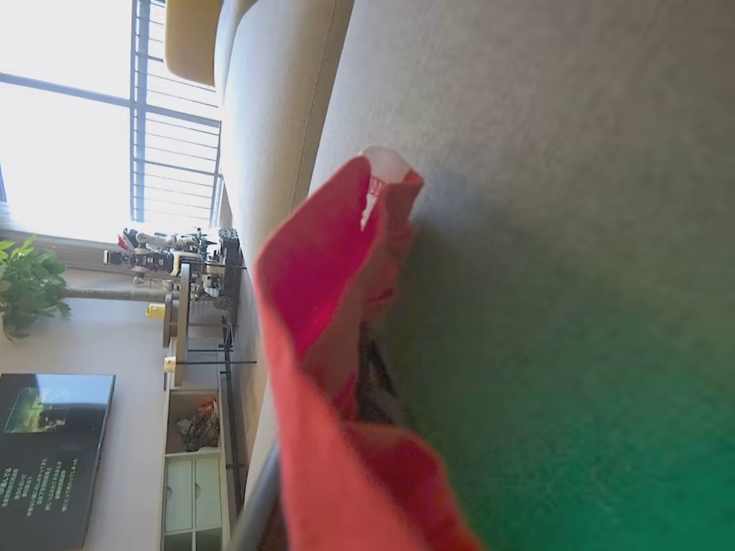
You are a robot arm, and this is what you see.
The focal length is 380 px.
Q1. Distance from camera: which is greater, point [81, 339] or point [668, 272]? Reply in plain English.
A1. Point [81, 339] is further away.

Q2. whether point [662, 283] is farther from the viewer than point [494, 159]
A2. no

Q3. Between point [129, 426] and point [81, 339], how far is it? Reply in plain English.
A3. That's roughly 0.99 m.

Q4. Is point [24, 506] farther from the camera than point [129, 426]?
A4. no

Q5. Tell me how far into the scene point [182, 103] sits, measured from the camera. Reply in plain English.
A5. 3.44 m or so.

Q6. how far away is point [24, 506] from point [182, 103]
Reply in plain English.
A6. Roughly 3.28 m in a straight line.

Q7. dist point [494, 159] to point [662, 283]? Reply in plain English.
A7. About 0.06 m.

